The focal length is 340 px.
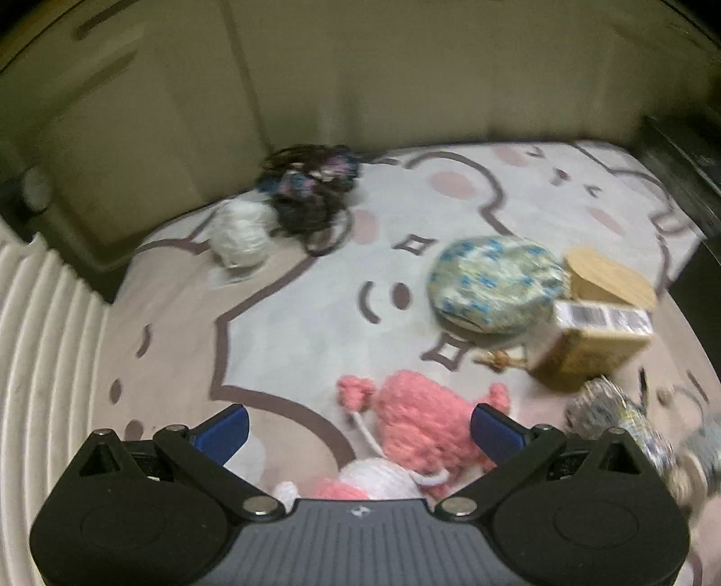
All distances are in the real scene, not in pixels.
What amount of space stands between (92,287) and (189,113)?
0.915ft

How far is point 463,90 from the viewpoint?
28.9 centimetres

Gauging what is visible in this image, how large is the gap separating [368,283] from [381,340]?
0.164 feet

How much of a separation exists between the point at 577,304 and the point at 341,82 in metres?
0.29

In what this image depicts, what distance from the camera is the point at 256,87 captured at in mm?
248

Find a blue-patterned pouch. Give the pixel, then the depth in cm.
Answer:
(495, 281), 20.7 cm

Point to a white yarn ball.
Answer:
[238,235]

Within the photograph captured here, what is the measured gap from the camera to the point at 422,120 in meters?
0.32

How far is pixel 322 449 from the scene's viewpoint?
195mm

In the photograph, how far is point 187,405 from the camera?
0.22 metres

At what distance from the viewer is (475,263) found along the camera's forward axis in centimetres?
21.9

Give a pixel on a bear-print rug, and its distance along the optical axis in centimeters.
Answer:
[316,316], 24.5 centimeters

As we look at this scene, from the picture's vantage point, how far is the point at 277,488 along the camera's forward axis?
17.7 cm

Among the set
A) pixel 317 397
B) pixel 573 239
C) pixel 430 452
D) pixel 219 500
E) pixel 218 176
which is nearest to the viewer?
pixel 219 500

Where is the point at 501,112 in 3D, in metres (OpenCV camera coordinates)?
(0.167, -0.262, 0.316)

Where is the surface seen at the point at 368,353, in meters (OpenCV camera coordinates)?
(0.004, 0.015, 0.224)

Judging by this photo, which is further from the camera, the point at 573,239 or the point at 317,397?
the point at 573,239

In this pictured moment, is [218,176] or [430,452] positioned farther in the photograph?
[218,176]

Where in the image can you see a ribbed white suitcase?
(41,343)

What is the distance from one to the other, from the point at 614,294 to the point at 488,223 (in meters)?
0.13

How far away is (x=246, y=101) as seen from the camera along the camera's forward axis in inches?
10.12
